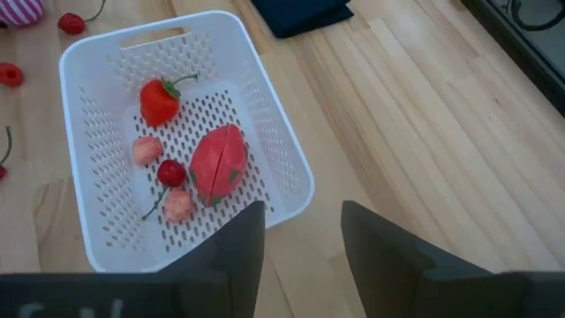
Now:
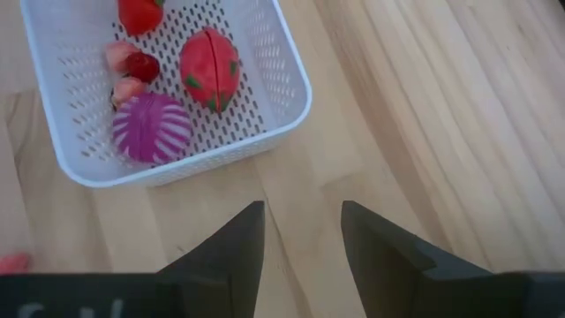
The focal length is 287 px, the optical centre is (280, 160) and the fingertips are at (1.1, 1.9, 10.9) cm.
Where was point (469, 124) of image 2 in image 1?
[463, 189]
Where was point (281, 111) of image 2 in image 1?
[287, 191]
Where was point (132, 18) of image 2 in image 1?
[153, 112]
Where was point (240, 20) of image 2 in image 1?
[246, 108]
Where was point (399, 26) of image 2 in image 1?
[387, 104]
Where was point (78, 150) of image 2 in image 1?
[104, 241]
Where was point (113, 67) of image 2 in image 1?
[137, 160]
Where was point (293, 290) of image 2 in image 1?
out of view
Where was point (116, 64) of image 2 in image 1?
[141, 159]
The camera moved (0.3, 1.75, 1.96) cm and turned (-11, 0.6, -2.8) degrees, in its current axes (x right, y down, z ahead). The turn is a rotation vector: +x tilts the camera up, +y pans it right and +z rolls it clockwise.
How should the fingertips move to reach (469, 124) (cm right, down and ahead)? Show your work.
Match in image 1: (463, 189)
Lens distortion: small
Without the rotation = (463, 189) rotated by (11, -0.6, 2.8) degrees = (458, 143)
Parallax in y = 143 - 124 = 19 px
Pixels from centre = 143 - 160 = -17 px
Depth = (focal length × move down - pixels from centre × move ahead) / parallax = (287 × 1.75 - (-17) × 1.96) / 19 = (502.25 - (-33.32)) / 19 = 535.57 / 19 = 28.2 cm
Right of the camera ≈ 18.8 cm
Down from the camera ≈ -3.6 cm
Offset = (right, down, depth) - fingertips = (18.8, -3.6, 28.2) - (1.1, 1.9, 10.9) = (17.7, -5.5, 17.3) cm
Would the fingertips close on that exact spot? no
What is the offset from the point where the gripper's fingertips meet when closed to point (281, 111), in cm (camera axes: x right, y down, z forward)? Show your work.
Match in image 1: (287, 191)
Lens distortion: small
Without the rotation = (287, 191) rotated by (11, -0.6, 2.8) degrees = (284, 136)
Parallax in y = 136 - 111 = 25 px
Pixels from centre = 136 - 160 = -24 px
Depth = (focal length × move down - pixels from centre × move ahead) / parallax = (287 × 1.75 - (-24) × 1.96) / 25 = (502.25 - (-47.04)) / 25 = 549.29 / 25 = 22.0 cm
Right of the camera = (x - centre x) × depth / focal length = (281 - 280) × 22.0 / 287 = 0.1 cm
Down from the camera = (y - centre y) × depth / focal length = (111 - 160) × 22.0 / 287 = -3.8 cm
Offset = (right, down, depth) - fingertips = (0.1, -3.8, 22.0) - (1.1, 1.9, 10.9) = (-1.0, -5.7, 11.1) cm
Would the fingertips close on that exact spot? no
